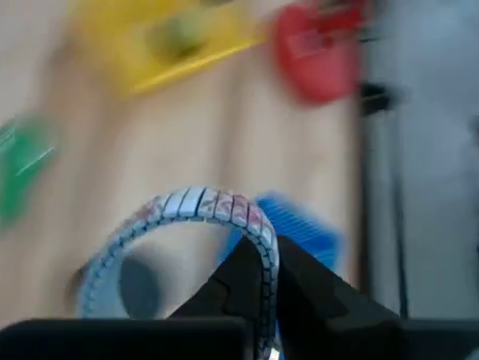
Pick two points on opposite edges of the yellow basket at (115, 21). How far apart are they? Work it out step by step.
Real span ≈ 16.4 cm
Edges: (87, 46), (249, 46)
Span in the image = 249 - 87 = 162 px
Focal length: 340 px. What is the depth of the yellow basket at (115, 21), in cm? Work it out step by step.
Distance from the camera = focal length · real span / span in the image = 340 · 16.4 / 162 = 34.4 cm
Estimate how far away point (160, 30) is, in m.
0.370
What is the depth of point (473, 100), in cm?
296.7
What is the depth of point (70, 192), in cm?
29.2
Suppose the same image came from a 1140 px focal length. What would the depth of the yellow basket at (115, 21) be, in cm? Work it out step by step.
Distance from the camera = focal length · real span / span in the image = 1140 · 16.4 / 162 = 115.4 cm
